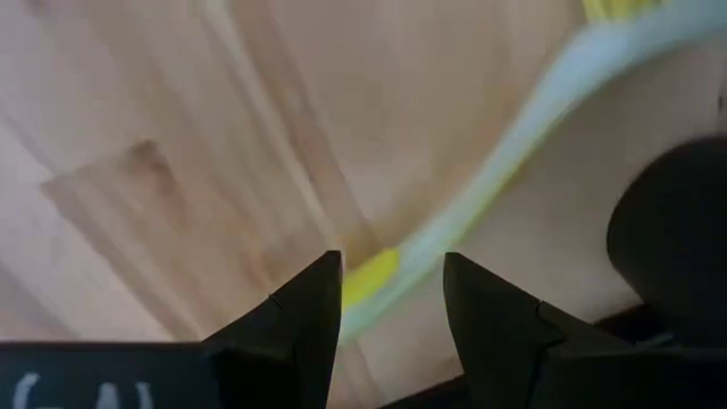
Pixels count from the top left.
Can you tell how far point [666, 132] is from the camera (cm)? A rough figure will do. 16 centimeters
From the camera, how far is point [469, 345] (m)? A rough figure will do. 0.09 meters
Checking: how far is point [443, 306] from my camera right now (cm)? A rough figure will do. 18 centimeters
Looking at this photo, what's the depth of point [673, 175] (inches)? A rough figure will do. 6 inches
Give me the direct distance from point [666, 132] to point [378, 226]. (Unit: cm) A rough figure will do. 14 centimeters
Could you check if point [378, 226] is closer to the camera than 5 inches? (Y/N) N
